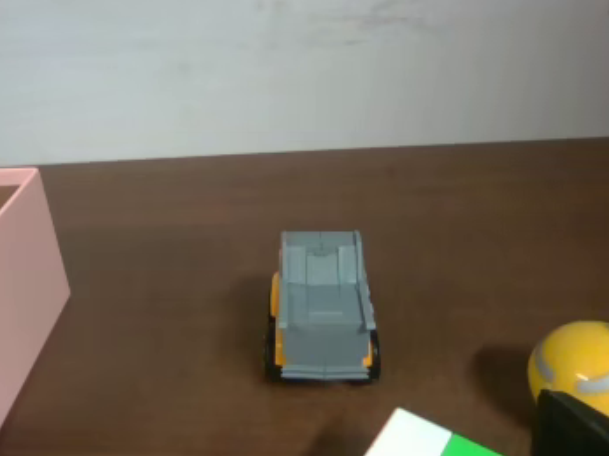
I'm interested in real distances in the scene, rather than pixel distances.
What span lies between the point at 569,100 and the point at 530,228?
0.210 metres

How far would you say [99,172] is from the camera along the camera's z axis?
22.92 inches

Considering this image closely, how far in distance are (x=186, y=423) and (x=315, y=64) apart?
0.394 m

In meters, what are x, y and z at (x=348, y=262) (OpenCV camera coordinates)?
(0.023, 0.019, 0.316)

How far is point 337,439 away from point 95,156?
43.6cm

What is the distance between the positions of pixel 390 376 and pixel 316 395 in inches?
1.79

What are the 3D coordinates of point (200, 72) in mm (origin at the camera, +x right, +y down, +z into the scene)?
(-107, -159, 573)

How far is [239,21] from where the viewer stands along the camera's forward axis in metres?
0.553

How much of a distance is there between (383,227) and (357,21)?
21.6 centimetres

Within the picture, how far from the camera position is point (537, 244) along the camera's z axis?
465 millimetres

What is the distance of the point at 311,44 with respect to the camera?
1.872ft

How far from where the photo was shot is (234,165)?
592 mm

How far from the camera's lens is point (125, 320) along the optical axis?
1.240 feet

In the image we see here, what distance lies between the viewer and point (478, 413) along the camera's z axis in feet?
1.047

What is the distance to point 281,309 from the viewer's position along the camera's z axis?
11.63 inches

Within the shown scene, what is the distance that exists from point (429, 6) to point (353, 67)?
89mm

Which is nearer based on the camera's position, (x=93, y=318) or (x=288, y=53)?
(x=93, y=318)

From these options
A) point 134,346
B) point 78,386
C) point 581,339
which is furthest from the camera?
point 134,346

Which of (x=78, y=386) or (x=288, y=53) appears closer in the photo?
(x=78, y=386)

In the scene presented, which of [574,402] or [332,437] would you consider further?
[332,437]

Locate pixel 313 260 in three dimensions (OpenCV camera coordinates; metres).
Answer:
(0.004, 0.018, 0.316)

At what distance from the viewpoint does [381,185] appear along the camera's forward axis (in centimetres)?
55.3

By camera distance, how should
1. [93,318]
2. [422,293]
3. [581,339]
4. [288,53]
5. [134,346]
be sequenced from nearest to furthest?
[581,339] → [134,346] → [93,318] → [422,293] → [288,53]
